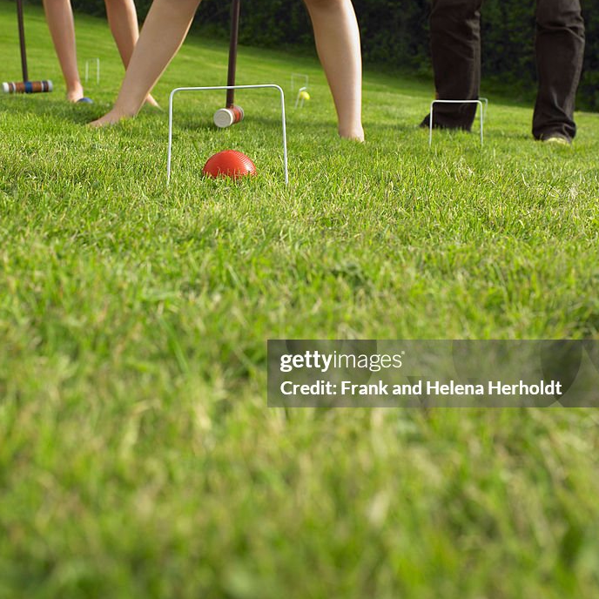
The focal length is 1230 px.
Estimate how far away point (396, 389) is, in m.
1.595
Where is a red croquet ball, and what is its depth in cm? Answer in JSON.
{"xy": [228, 164], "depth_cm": 226.6}
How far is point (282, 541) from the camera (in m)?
1.407
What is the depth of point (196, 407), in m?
1.536
